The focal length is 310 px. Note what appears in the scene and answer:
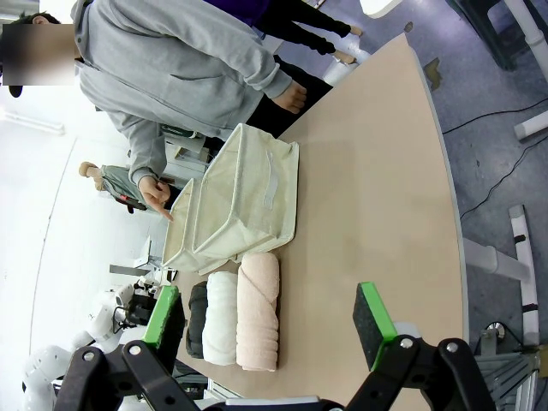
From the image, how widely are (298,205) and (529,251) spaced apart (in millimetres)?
899

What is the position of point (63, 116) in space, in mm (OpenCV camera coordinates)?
(-3990, -1798, 4717)

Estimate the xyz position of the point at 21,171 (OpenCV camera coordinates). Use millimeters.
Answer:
(-4580, -729, 4244)

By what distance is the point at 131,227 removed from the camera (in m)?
5.115

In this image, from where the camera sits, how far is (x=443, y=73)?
1309mm

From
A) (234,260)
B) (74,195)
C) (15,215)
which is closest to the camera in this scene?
(234,260)

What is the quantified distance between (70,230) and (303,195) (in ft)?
17.152

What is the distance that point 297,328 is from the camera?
49.5 centimetres

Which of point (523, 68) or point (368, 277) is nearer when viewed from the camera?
point (368, 277)

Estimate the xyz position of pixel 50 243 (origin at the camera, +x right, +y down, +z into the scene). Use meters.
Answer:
(-3.680, 0.518, 4.127)

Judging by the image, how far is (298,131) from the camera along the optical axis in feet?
2.158

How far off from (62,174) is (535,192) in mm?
6267

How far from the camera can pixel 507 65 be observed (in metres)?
0.954

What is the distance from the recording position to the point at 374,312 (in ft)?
0.369

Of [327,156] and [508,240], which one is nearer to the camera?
[327,156]

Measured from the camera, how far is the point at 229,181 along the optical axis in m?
0.771

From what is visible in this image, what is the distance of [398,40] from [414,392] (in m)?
0.512

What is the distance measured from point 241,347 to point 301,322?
11.9 cm

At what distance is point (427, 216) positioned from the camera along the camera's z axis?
335 mm

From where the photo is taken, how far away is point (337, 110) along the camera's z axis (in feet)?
1.787

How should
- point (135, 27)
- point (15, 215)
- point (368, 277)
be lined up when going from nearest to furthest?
point (368, 277)
point (135, 27)
point (15, 215)

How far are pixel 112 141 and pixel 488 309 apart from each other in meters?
6.306
